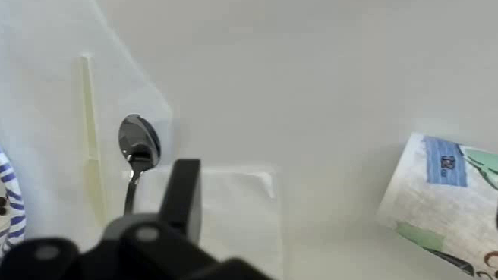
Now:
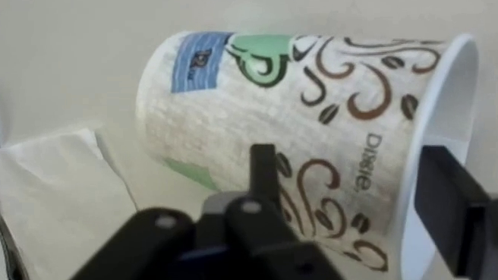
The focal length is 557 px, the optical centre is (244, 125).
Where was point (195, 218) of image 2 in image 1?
[332, 253]
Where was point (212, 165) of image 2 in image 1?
[451, 236]
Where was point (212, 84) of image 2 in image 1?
[463, 184]
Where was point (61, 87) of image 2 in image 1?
[248, 136]
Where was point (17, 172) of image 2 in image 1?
hidden
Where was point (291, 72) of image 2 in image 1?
out of view
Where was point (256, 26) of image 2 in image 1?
[444, 134]
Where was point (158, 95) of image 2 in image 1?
[413, 181]
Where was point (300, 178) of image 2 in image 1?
out of view
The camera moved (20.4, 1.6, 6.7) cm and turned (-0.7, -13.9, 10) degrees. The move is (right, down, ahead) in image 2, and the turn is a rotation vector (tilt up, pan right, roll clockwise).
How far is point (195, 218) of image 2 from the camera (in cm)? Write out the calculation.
Match in image 1: (332, 253)
Lens distortion: small
Without the rotation = (332, 253) rotated by (0.7, 13.9, -10) degrees = (501, 225)
Parallax in x = 501 − 195 = 306 px
Pixels from centre = 501 − 244 = 257 px
Depth = (focal length × move right − pixels from centre × move ahead) / parallax = (557 × 20.4 − 257 × 6.7) / 306 = (11362.8 − 1721.9) / 306 = 9640.9 / 306 = 31.5 cm
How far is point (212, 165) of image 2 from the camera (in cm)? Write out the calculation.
Match in image 1: (451, 236)
Lens distortion: small
Without the rotation = (451, 236) rotated by (0.7, 13.9, -10) degrees = (641, 188)
Parallax in x = 641 − 212 = 429 px
Pixels from centre = 641 − 244 = 397 px
Depth = (focal length × move right − pixels from centre × move ahead) / parallax = (557 × 20.4 − 397 × 6.7) / 429 = (11362.8 − 2659.9) / 429 = 8702.9 / 429 = 20.3 cm
